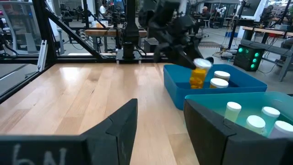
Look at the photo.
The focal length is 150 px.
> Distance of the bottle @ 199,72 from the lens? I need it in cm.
Roughly 40.0 cm from the viewpoint.
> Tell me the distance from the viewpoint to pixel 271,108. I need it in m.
Somewhere near 0.304 m.
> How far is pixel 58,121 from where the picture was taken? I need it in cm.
Estimated at 32.8 cm.
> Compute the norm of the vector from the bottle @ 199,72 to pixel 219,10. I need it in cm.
Close to 442.0 cm.
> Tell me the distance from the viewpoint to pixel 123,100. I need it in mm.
It's about 413 mm away.
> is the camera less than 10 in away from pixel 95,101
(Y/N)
N
